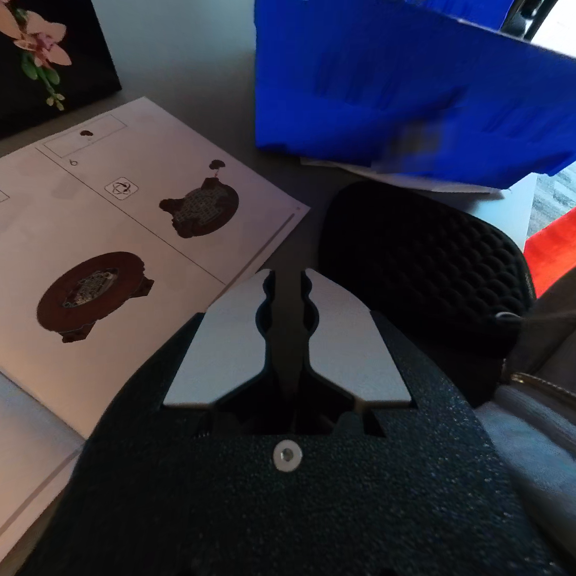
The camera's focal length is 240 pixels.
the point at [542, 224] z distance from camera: 141.8 cm
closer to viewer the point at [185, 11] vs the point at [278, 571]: the point at [278, 571]
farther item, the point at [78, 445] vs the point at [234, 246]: the point at [234, 246]
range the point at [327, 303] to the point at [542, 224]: 201.7 cm
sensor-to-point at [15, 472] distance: 10.2 cm
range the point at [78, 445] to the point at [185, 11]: 42.7 cm
